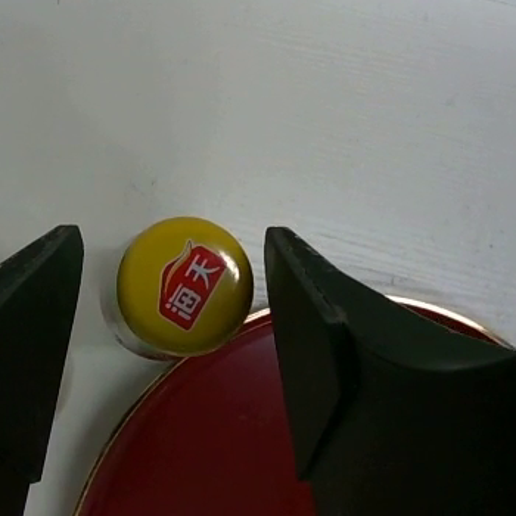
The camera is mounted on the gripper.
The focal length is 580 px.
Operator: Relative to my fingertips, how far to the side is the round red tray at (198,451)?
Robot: Estimate: 9 mm to the right.
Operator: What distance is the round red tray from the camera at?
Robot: 300 mm from the camera.
